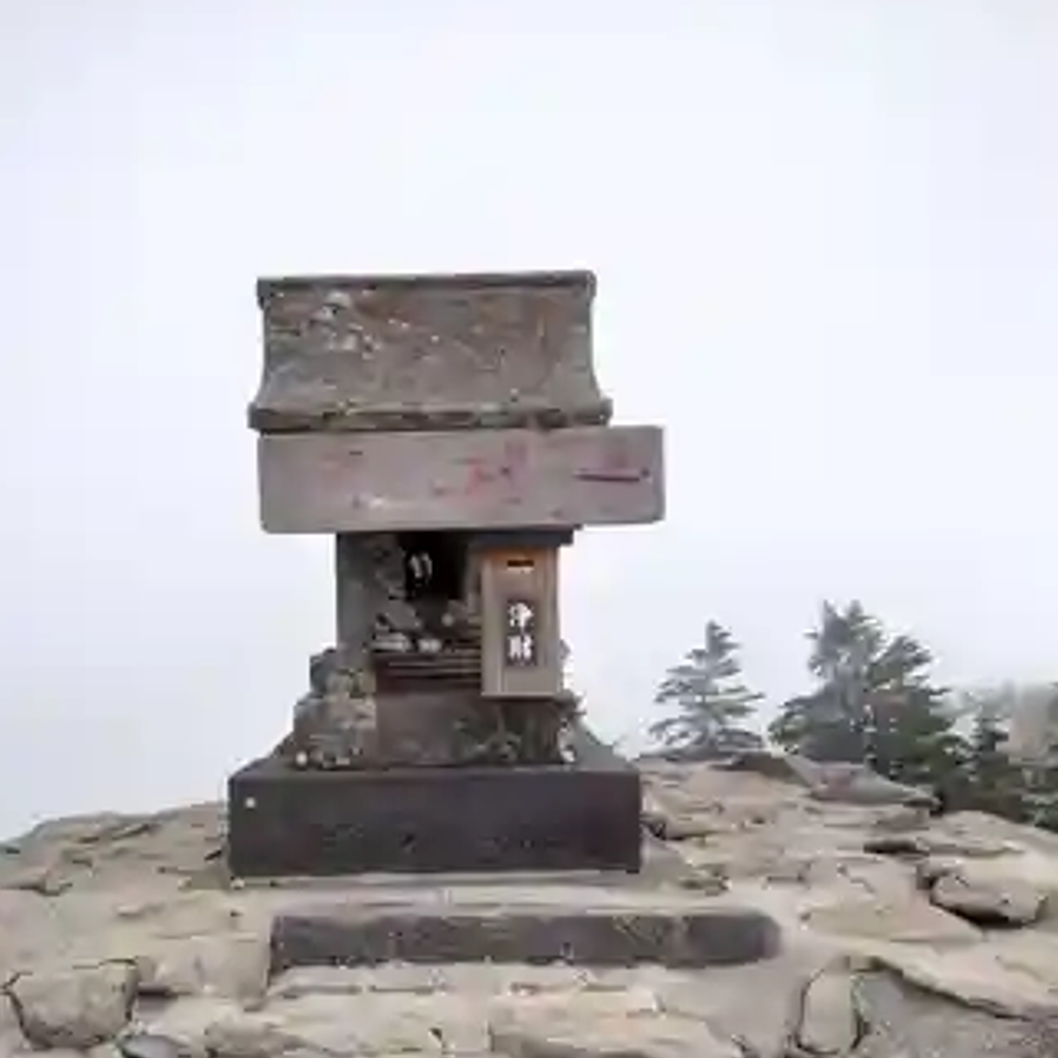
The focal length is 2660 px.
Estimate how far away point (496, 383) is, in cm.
360.8
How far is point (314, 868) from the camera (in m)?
3.646
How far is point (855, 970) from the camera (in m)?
3.279
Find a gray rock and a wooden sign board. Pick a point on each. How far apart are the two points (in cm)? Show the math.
Gray rock: at (522, 931), depth ≈ 337.9 cm
Wooden sign board: at (459, 479), depth ≈ 357.2 cm
Gap across the image ≈ 59.0 cm
Depth gap = 357.2 - 337.9 = 19.3 cm
Total distance = sqrt(gap across the image^2 + depth gap^2) = sqrt(59.0^2 + 19.3^2) = 62.1 cm
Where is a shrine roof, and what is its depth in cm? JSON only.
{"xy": [426, 354], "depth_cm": 363.1}
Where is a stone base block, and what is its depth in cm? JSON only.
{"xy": [433, 819], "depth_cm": 362.5}
